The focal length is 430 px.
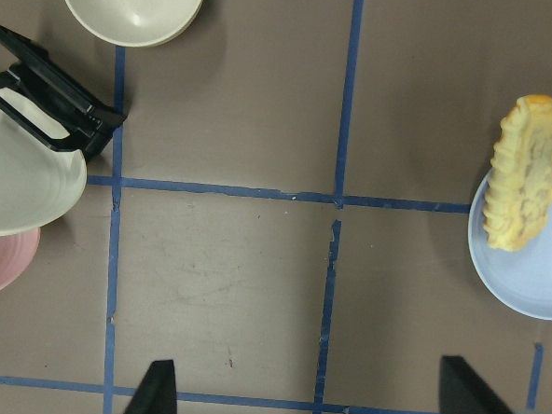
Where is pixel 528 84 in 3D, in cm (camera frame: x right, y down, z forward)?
(25.5, -12.4, 44.2)

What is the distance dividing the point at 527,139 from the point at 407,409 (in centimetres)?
30.9

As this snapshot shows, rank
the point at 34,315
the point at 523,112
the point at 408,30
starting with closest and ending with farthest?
the point at 523,112
the point at 408,30
the point at 34,315

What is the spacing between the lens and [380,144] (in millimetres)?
448

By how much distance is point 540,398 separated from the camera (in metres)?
0.47

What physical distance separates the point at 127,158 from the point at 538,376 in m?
0.50

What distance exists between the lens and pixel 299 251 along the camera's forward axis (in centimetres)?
45.9

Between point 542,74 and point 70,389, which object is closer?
point 542,74

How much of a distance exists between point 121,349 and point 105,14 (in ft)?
1.14

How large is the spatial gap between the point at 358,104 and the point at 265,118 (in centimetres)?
9.6

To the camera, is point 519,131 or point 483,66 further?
point 483,66

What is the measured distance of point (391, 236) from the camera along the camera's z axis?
18.02 inches

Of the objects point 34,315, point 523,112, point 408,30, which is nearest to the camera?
point 523,112

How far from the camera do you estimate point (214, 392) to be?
1.562ft

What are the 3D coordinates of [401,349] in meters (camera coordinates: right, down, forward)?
(0.136, 0.155, 0.470)

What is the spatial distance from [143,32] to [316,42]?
17.1cm

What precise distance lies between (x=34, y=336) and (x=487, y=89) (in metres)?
0.55

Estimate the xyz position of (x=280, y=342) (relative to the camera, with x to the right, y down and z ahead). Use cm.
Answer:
(0.5, 14.8, 47.0)

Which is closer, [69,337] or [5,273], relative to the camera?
[5,273]

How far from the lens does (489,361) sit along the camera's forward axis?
1.546 feet

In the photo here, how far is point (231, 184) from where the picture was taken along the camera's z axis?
1.485ft

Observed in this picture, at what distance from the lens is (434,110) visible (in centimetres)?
44.5

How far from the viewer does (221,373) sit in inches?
18.65
